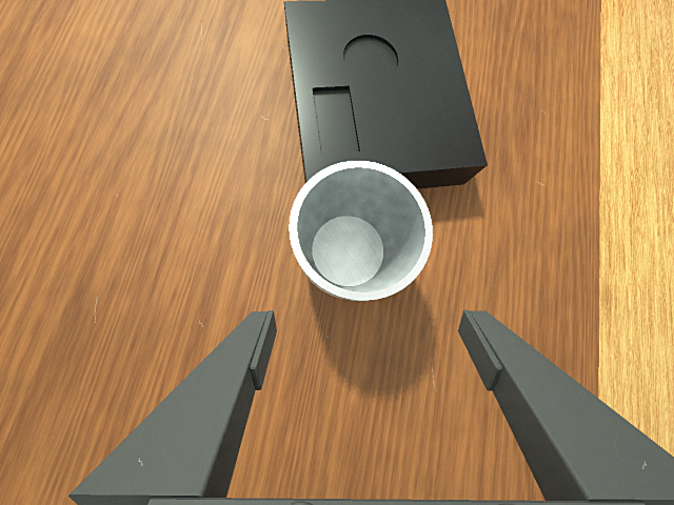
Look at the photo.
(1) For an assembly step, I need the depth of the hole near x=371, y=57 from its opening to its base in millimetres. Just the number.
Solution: 3
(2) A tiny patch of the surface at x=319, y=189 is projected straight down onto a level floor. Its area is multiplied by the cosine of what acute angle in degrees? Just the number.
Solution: 88
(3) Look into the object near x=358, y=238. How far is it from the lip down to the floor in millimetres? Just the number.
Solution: 75
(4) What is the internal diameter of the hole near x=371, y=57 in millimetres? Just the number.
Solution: 51
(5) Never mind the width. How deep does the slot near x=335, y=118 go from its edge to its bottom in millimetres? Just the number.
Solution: 4
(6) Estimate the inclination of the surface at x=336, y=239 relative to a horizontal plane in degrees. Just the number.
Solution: 0
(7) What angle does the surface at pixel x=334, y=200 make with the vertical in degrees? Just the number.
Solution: 9
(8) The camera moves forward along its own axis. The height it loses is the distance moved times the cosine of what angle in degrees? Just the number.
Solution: 12
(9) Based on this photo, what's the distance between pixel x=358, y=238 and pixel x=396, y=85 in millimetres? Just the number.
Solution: 141
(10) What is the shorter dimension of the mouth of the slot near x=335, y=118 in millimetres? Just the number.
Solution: 33
